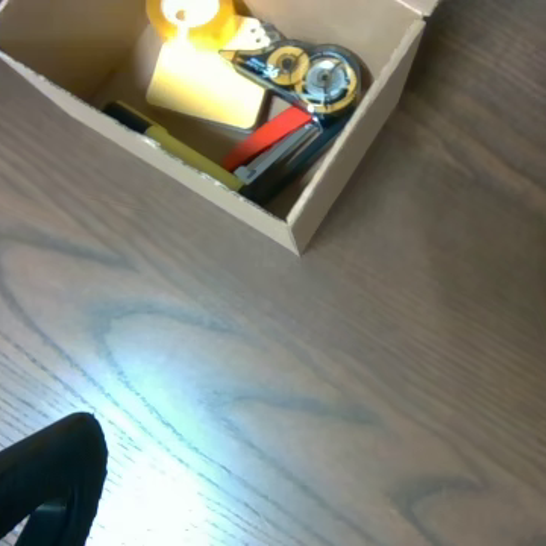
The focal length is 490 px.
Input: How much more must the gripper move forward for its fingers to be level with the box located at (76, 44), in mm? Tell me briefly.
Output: Something like 259 millimeters.
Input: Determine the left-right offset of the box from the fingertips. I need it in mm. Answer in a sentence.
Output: I'd say 162 millimeters left.
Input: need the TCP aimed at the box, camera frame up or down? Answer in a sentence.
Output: Head up to aim at the box.
